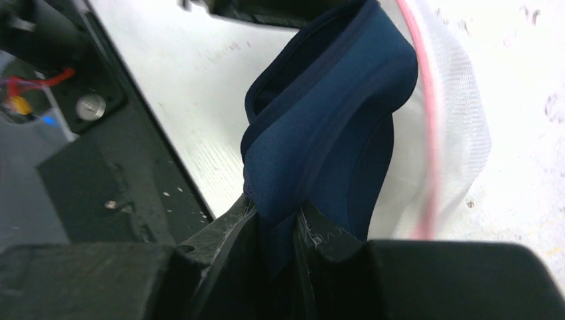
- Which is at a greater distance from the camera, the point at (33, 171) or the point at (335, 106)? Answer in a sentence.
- Checking the point at (33, 171) against the point at (335, 106), the farther from the camera turns out to be the point at (33, 171).
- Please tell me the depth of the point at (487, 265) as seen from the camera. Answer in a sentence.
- From the viewpoint of this photo, the point at (487, 265) is 32 millimeters away.
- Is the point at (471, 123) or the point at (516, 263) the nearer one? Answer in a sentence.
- Between the point at (471, 123) and the point at (516, 263), the lens is nearest to the point at (516, 263).
